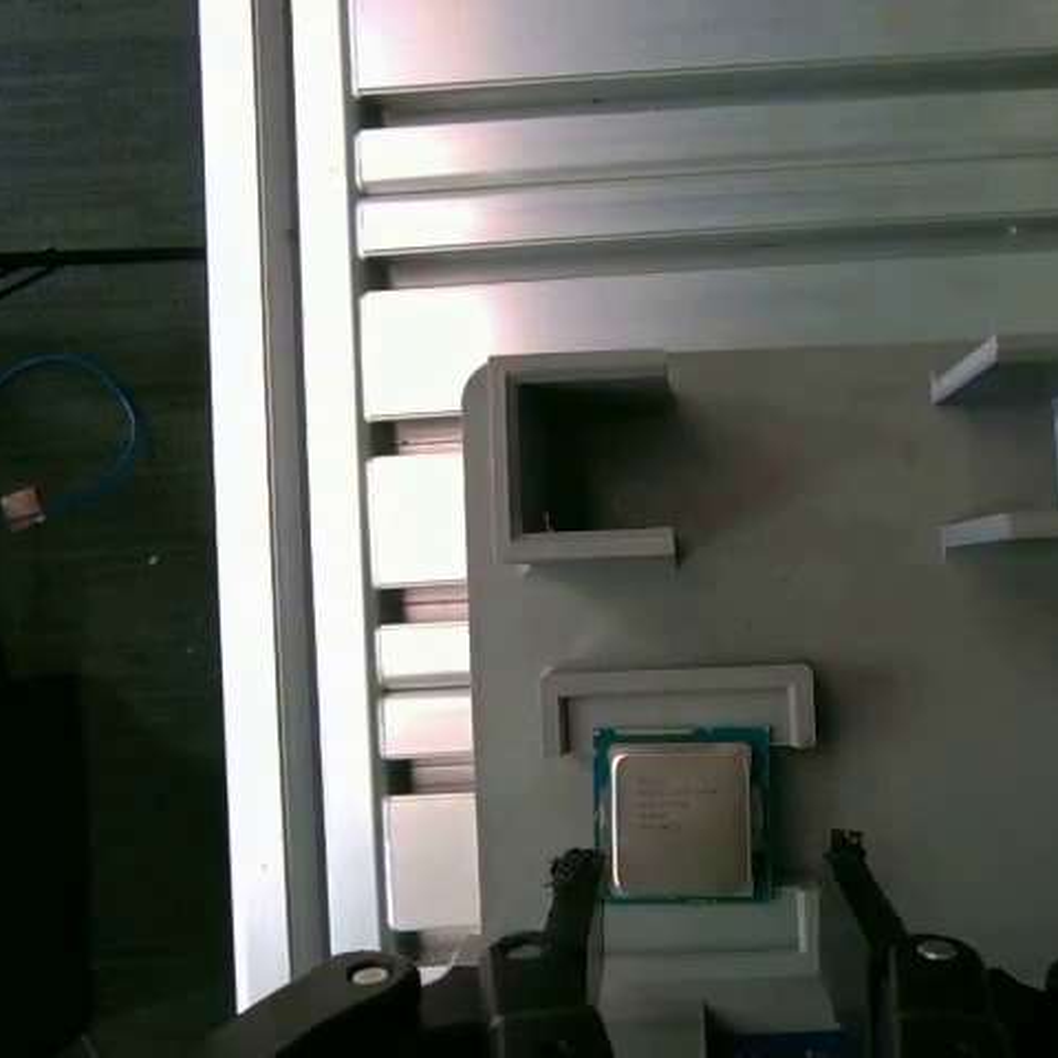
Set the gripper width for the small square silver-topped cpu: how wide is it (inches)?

approximately 1.2 inches

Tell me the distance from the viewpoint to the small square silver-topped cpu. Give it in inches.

approximately 7.2 inches

